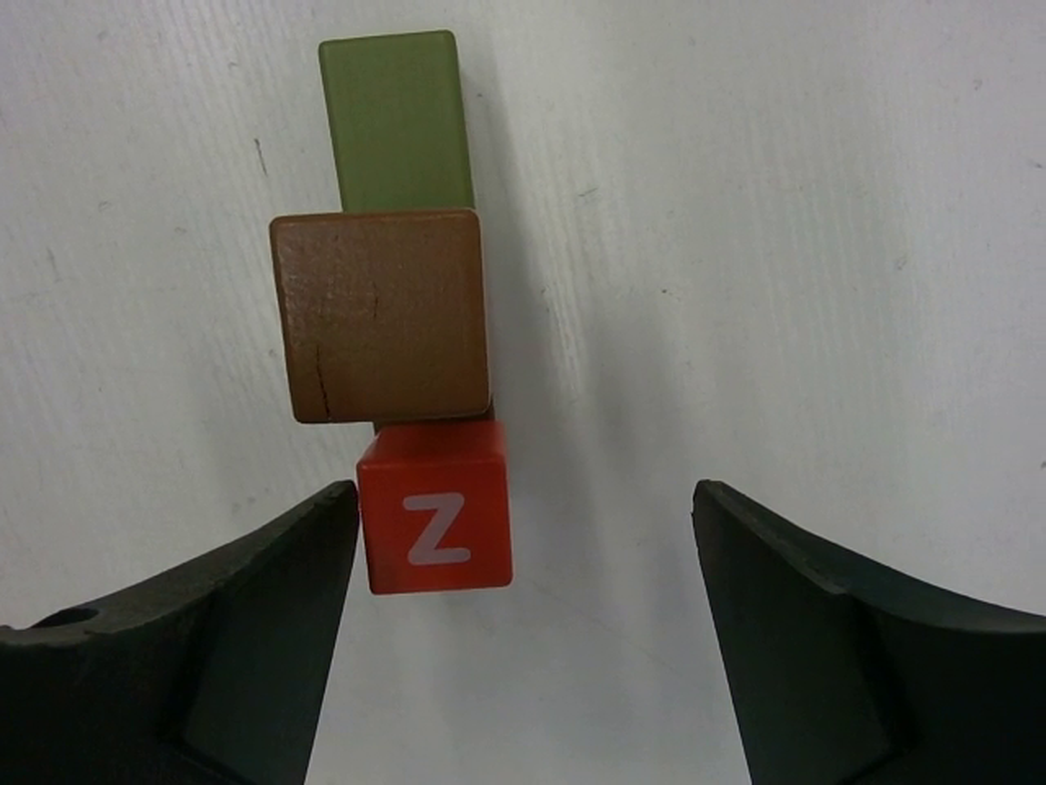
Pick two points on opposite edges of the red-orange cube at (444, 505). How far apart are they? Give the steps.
Real size ≈ 2.9 cm
Endpoints: (361, 512), (507, 501)
Apparent size = √((507 - 361)² + (512 - 501)²) = 146 px
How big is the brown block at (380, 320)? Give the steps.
Real size ≈ 2.9 cm
Endpoints: (374, 214), (386, 420)
Apparent size = √((386 - 374)² + (420 - 214)²) = 206 px
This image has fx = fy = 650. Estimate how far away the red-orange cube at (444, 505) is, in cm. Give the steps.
Distance = focal length · real size / apparent size = 650 · 2.9 / 146 = 12.9 cm
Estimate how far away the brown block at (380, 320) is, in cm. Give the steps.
Distance = focal length · real size / apparent size = 650 · 2.9 / 206 = 9.2 cm
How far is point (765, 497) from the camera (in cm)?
19.1
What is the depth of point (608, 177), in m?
0.169
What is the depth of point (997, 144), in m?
0.171
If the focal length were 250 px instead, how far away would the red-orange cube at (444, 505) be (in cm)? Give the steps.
Distance = focal length · real size / apparent size = 250 · 2.9 / 146 = 5.0 cm
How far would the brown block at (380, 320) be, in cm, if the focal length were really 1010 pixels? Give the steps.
Distance = focal length · real size / apparent size = 1010 · 2.9 / 206 = 14.2 cm
